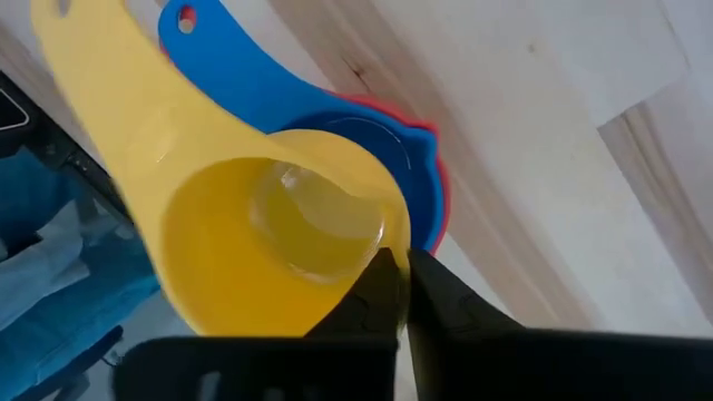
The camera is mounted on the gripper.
Q1. How much is the distance from the small yellow plastic measuring cup located at (x=251, y=241) to the stacked blue cup located at (x=279, y=95)? No need to be exact. Tell me briefly.
A1. About 6 cm apart.

Q2. In this image, is the stacked blue cup located at (x=279, y=95) over 8 cm away from the camera? Yes or no?
A2. yes

Q3. What's the length of the vector from the spot at (x=614, y=275) to the spot at (x=399, y=84)? No need to be exact. Tell me briefly.
A3. 16 cm

Q4. From this vantage point, how far off is the small yellow plastic measuring cup located at (x=251, y=241)? No need to be exact. Answer in a sentence.
A4. Its depth is about 14 cm.

Q5. What's the distance to the spot at (x=399, y=84) from the camera position? No need to be exact. Tell me briefly.
A5. Roughly 18 cm.

Q6. Let me check the distance from the spot at (x=478, y=299) to the spot at (x=273, y=208). No need to be exact. Tell me briefly.
A6. Close to 9 cm.

Q7. What's the depth of the spot at (x=547, y=178) in this frame? No need to be exact. Tell me briefly.
A7. 19 cm or so.

